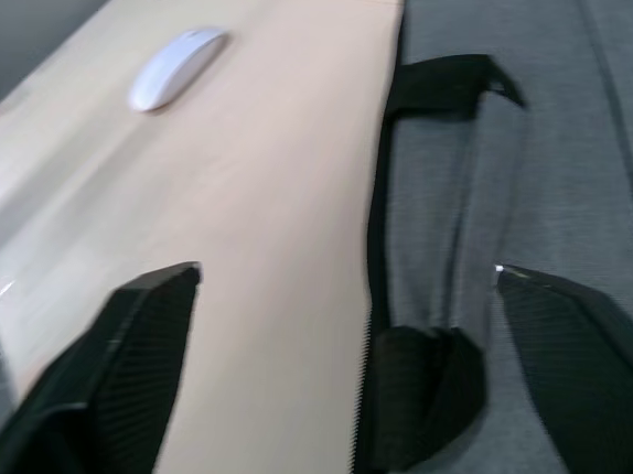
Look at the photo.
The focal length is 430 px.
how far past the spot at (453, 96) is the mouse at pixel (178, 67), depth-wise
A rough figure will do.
9 in
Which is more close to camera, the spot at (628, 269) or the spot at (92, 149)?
The spot at (628, 269)
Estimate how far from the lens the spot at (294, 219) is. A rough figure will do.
10 in
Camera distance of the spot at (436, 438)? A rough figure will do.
5 in
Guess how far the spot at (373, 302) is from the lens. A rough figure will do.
6 in
